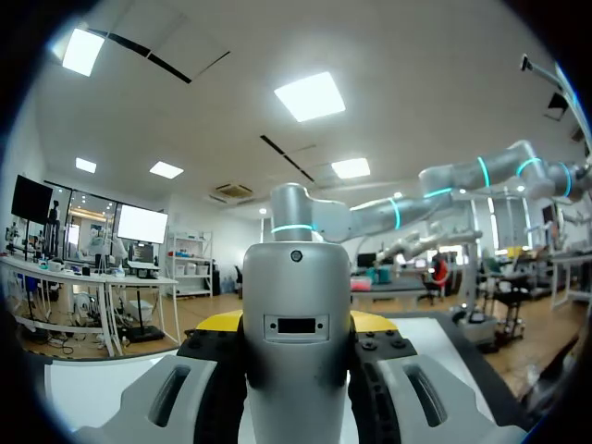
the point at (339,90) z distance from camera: 164 centimeters.
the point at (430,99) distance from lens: 149 centimeters.
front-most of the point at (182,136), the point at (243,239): The point at (182,136).
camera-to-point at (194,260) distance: 424 centimeters.
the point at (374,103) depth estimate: 177 centimeters.
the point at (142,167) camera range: 280 centimeters.
